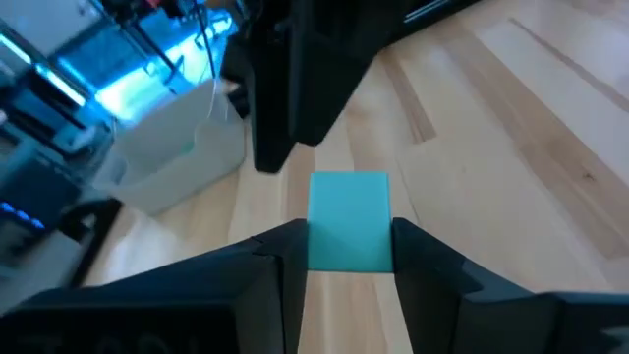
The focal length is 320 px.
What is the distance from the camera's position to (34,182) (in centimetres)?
276.8

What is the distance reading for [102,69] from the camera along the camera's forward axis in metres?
3.981

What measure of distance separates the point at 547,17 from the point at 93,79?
16.192 ft

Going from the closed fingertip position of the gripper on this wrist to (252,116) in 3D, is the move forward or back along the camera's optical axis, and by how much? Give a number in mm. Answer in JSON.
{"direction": "forward", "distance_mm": 47}

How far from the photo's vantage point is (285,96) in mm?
160

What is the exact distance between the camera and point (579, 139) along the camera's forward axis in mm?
236

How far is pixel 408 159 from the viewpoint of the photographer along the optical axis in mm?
302

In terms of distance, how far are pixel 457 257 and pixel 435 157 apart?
0.228m

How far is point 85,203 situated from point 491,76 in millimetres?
592

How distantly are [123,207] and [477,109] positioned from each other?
530mm

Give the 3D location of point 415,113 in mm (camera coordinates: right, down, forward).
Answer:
(104, -71, 338)

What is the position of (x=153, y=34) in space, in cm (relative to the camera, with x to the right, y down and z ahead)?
(-200.9, -178.5, 386.9)

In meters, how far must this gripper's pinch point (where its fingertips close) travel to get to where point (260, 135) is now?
0.069

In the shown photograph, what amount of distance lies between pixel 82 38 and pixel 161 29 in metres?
0.917

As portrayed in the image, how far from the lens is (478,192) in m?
0.247

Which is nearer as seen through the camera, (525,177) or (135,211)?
(525,177)

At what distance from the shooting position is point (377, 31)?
0.372ft

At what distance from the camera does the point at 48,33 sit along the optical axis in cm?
363.2

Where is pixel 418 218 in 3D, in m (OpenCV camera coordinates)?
(0.081, 0.031, 0.257)

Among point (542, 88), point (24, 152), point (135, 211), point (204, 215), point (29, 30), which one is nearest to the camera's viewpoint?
point (542, 88)

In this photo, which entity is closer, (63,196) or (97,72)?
(63,196)

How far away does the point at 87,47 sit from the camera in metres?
3.812

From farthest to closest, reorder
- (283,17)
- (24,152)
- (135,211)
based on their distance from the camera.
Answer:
(24,152)
(135,211)
(283,17)

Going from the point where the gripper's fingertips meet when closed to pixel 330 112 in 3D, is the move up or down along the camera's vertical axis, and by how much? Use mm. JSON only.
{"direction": "up", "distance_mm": 43}

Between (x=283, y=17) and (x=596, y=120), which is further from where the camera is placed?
(x=596, y=120)

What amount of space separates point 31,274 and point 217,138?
303.6 cm

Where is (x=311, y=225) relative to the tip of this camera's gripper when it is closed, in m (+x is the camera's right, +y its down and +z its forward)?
(-0.012, -0.004, -0.003)
